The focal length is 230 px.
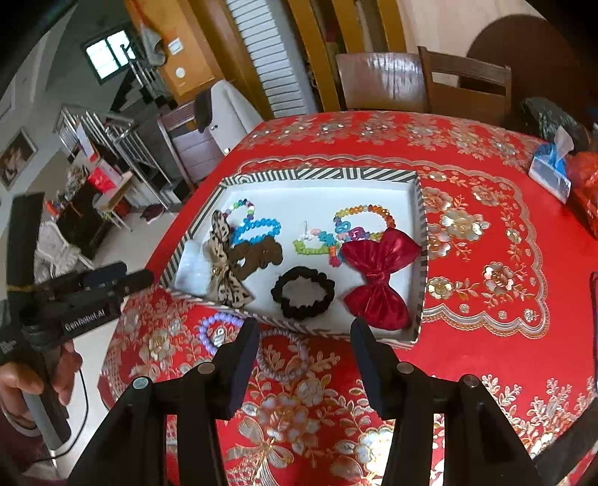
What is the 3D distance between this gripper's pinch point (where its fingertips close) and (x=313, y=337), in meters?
0.106

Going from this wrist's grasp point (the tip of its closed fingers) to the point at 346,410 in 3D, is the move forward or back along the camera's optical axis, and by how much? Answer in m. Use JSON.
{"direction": "forward", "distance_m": 0.050}

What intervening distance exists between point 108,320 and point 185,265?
0.166 meters

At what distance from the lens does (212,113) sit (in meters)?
0.741

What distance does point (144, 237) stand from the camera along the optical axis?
6.241 feet

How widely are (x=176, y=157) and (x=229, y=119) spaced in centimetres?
35.2

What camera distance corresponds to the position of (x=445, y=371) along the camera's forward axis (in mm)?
170

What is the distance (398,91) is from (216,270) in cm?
94.3

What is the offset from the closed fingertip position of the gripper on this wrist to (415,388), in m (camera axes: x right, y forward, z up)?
(0.038, -0.065, -0.006)

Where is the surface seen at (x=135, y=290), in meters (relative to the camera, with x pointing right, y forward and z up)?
(-0.145, 0.162, -0.022)

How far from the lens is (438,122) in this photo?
396 millimetres

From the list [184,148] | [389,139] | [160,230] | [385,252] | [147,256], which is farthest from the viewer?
[160,230]

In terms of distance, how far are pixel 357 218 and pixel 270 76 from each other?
3.344 ft

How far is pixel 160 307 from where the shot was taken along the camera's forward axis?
1.014 feet

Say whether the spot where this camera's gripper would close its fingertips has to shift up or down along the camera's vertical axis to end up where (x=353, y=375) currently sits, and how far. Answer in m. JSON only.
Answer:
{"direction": "down", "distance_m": 0.067}

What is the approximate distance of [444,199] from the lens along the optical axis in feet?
0.905

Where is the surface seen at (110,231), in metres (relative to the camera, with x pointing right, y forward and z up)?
(-2.677, 2.379, 0.466)

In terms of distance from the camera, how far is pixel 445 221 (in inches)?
10.11

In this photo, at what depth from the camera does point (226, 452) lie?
0.176 meters

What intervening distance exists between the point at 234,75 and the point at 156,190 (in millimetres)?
1585

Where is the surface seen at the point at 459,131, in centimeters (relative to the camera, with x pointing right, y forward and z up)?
(35.8, 36.5, 30.4)

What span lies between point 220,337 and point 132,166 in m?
2.265

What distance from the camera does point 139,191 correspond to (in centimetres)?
204.5

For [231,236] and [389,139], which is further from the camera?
[389,139]

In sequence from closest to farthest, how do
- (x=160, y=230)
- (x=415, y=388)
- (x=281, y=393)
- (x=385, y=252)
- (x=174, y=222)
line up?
(x=415, y=388), (x=281, y=393), (x=385, y=252), (x=174, y=222), (x=160, y=230)

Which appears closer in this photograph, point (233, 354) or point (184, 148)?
point (233, 354)

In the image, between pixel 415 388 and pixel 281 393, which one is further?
pixel 281 393
